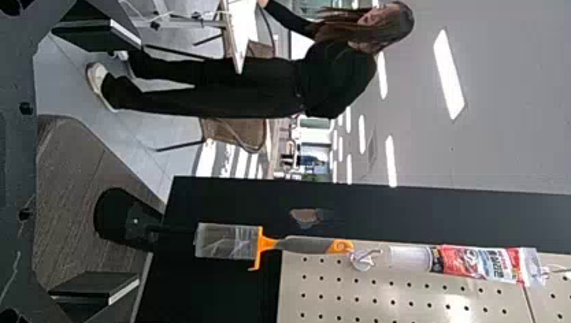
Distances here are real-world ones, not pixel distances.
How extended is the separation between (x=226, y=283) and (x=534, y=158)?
2.24 meters

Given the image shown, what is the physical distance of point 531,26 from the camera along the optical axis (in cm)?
205.6

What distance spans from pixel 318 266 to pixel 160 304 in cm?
28.6

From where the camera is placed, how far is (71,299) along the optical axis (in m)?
0.11

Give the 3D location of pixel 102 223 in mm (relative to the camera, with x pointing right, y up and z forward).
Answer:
(-265, -90, 424)

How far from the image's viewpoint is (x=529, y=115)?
1986mm

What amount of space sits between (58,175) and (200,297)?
1.001ft

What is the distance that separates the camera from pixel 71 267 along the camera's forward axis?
384 millimetres

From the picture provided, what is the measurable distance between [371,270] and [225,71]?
1085 millimetres

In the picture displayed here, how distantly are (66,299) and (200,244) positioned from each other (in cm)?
35.4

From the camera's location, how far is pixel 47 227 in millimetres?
344

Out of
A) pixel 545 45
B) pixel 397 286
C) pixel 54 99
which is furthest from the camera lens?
pixel 545 45

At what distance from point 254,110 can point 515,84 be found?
6.651 feet

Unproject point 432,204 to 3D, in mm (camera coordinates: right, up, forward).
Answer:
(294, -87, 594)

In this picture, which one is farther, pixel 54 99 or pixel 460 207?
pixel 54 99

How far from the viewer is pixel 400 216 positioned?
58.4 cm

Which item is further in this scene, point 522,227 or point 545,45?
point 545,45

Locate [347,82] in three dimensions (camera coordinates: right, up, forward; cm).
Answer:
(23.4, 30.1, 112.9)

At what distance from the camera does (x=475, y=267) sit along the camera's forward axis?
1.370ft

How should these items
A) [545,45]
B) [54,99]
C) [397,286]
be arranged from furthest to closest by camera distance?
1. [545,45]
2. [54,99]
3. [397,286]

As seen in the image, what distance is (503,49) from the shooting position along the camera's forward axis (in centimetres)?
226.2

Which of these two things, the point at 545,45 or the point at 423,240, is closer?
the point at 423,240

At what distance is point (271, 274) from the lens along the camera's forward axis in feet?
1.74
